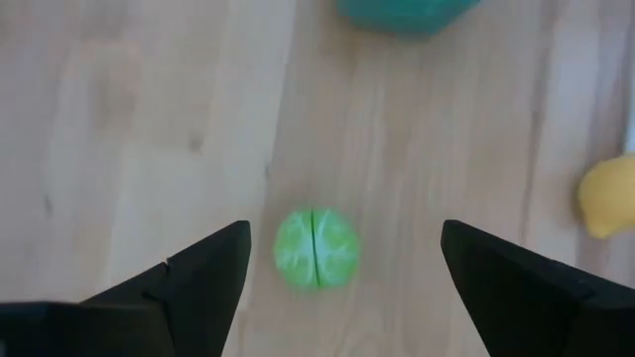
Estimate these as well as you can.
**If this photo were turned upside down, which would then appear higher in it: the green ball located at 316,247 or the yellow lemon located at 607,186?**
the green ball

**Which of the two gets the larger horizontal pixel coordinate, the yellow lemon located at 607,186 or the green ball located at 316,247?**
the yellow lemon

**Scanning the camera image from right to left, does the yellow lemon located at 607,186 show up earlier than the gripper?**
yes

